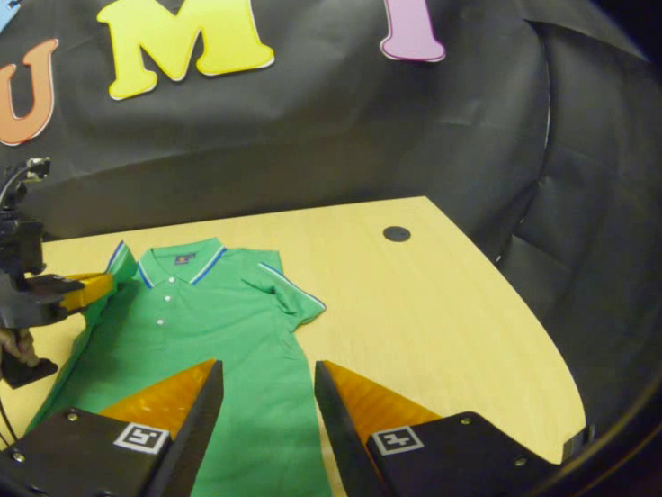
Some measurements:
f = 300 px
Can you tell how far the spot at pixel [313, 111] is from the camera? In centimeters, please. around 51 cm
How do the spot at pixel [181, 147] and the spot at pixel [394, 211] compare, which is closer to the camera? the spot at pixel [181, 147]
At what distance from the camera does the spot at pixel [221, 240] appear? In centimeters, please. around 56 cm
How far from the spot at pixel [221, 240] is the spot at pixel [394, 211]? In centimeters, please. around 39 cm
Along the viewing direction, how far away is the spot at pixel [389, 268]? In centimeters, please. around 49 cm
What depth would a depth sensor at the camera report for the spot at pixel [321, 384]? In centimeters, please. around 13 cm
